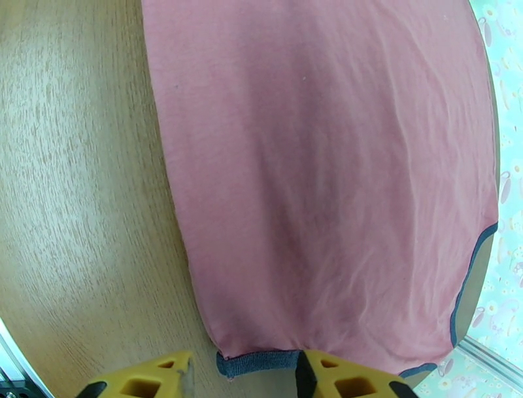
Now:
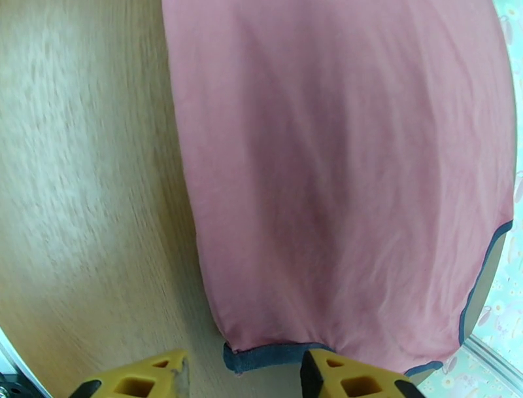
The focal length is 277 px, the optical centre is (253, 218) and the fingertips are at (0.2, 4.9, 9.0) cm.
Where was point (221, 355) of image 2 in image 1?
[214, 361]
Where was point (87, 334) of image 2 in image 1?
[90, 340]
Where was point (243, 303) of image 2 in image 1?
[231, 317]
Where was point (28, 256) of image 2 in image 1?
[38, 271]
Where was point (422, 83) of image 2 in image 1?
[390, 107]
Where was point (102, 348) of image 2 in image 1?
[103, 353]
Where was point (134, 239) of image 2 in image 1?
[129, 256]
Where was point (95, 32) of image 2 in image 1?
[88, 79]
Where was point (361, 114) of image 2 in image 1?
[327, 146]
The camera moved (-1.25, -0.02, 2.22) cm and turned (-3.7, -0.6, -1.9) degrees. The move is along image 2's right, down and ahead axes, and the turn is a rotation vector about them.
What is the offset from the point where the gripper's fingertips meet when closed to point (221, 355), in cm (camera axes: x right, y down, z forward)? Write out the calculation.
Match in image 1: (214, 361)
Lens distortion: too large to triangulate
Depth by eye ≈ 16.4 cm
Right of the camera ≈ -2.1 cm
Down from the camera ≈ 9.0 cm
From the fingertips = (right, down, depth) − fingertips = (-2.1, 9.0, 16.4) − (0.2, 4.9, 9.0) = (-2.3, 4.1, 7.4) cm
Between the fingers? no
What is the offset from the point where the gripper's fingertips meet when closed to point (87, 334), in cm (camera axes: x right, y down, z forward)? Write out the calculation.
Match in image 1: (90, 340)
Lens distortion: too large to triangulate
Depth by eye ≈ 12.5 cm
Right of the camera ≈ -9.6 cm
Down from the camera ≈ 6.7 cm
From the fingertips = (right, down, depth) − fingertips = (-9.6, 6.7, 12.5) − (0.2, 4.9, 9.0) = (-9.8, 1.8, 3.5) cm
Between the fingers? no
